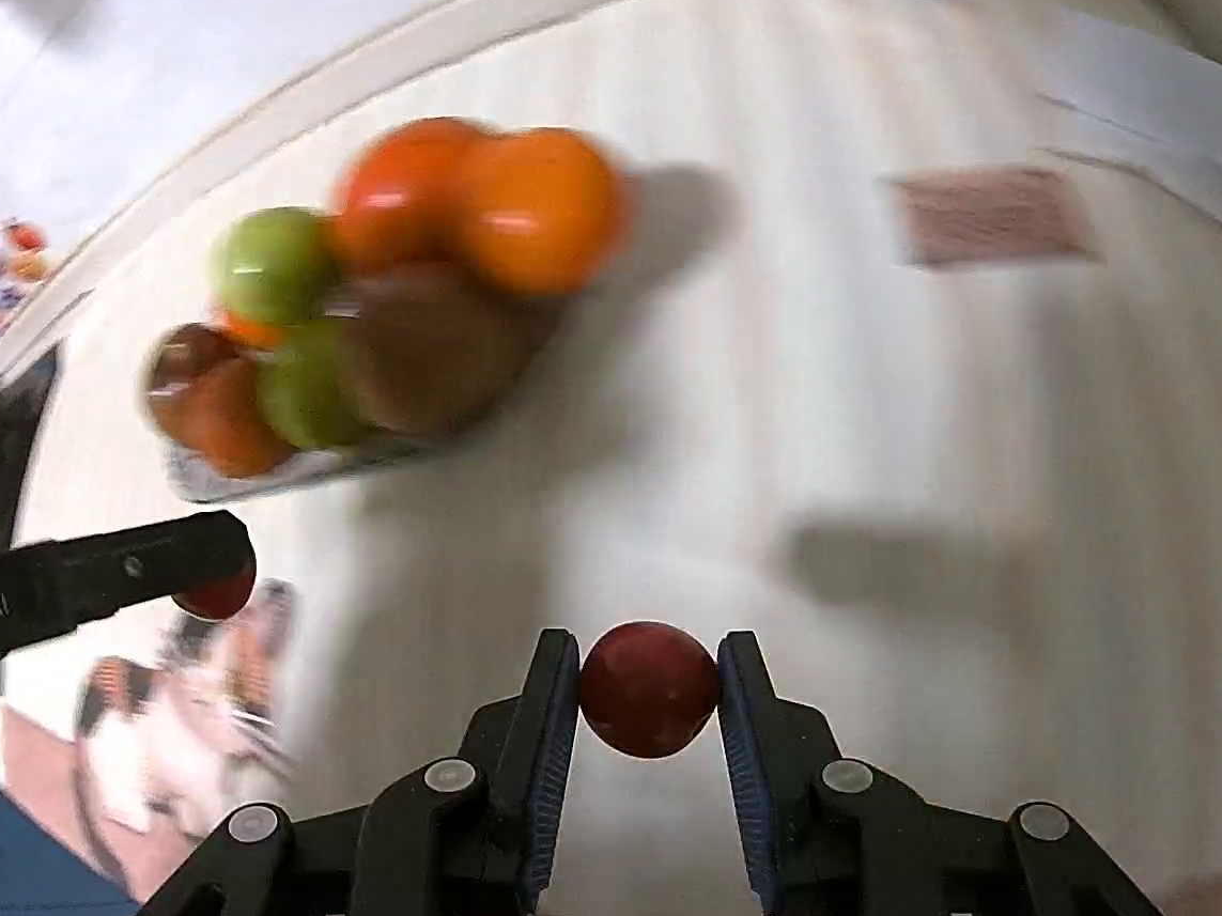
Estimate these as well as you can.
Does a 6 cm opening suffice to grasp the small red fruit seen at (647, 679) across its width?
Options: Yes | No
Yes
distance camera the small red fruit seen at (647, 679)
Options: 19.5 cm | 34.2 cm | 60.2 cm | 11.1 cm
11.1 cm
